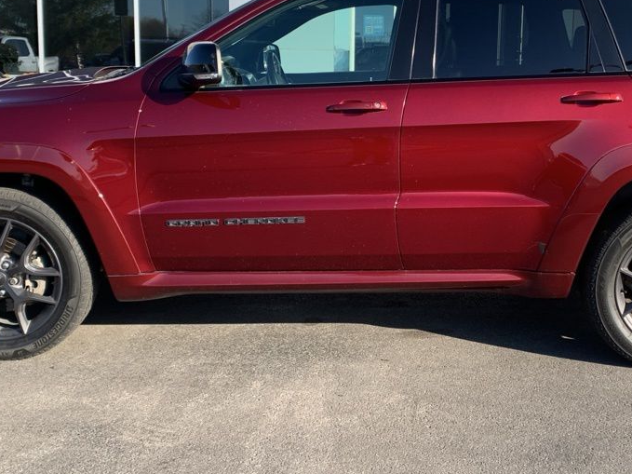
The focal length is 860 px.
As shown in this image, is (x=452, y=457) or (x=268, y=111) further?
(x=268, y=111)

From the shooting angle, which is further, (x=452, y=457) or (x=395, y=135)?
(x=395, y=135)

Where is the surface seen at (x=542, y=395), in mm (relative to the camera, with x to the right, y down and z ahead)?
(1002, 698, 3807)

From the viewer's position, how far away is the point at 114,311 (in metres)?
5.05

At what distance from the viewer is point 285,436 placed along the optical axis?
11.4 ft

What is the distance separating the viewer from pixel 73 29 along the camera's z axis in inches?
584

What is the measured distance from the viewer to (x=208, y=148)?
4023 millimetres

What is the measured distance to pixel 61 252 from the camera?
13.7 ft

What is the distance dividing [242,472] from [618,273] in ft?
6.53

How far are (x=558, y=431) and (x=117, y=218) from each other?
7.21ft

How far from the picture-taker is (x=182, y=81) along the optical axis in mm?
4024

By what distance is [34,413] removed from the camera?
12.2 ft

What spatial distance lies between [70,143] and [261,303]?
1622 millimetres

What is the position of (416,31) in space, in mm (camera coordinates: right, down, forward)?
(482, -986, 4044)

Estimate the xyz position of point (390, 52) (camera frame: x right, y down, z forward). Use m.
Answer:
(0.36, -0.88, 4.06)

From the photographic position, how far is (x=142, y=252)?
4.18 meters

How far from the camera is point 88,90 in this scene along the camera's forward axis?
4.12 meters

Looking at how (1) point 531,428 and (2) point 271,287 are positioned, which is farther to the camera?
(2) point 271,287

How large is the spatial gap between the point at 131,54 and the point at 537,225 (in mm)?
12185

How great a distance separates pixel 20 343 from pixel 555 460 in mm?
2563

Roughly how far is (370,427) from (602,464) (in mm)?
909
